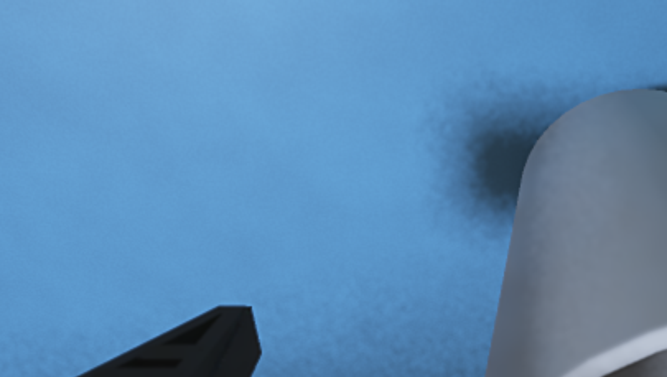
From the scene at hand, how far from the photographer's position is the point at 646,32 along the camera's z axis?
13.3 cm

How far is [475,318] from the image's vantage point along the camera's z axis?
0.19m

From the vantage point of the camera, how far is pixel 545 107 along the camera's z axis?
5.84 inches

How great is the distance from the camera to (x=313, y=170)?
17.4 cm

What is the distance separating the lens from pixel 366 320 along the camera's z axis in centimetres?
19.7

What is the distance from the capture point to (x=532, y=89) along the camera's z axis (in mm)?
147

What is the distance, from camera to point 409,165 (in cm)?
16.6
